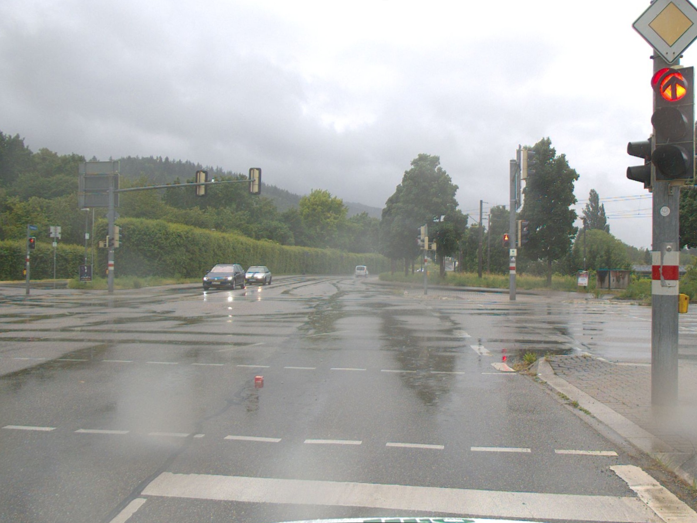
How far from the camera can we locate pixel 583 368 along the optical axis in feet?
32.0

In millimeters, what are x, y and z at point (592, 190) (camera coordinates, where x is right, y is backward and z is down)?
(2756, -7830, -764)

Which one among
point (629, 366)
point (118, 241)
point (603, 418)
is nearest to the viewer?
point (603, 418)

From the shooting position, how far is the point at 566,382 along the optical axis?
8834mm

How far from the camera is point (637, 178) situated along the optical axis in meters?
7.97

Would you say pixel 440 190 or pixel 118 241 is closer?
pixel 118 241

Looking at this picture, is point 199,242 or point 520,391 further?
point 199,242

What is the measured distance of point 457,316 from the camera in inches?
781

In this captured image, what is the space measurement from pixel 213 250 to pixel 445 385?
52181mm

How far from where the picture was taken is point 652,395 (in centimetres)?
765

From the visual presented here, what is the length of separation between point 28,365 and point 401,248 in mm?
53883

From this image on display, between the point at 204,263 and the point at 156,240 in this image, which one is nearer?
the point at 156,240

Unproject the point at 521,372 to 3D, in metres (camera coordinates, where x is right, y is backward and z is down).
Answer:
(2.41, -9.74, 1.48)

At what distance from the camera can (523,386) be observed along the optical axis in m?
8.60

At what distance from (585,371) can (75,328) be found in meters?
11.3

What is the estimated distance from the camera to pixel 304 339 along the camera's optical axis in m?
14.1

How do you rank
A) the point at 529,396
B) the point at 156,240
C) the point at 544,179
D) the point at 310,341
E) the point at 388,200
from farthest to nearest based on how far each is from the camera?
the point at 388,200 → the point at 156,240 → the point at 544,179 → the point at 310,341 → the point at 529,396

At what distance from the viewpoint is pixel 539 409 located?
7.35 m

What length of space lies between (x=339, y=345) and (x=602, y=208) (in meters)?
6.28

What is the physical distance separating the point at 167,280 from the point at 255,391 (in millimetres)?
38158

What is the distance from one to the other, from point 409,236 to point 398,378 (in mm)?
45178

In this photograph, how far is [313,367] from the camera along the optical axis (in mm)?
10105

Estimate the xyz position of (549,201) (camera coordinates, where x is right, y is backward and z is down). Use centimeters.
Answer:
(1291, -4459, -370)
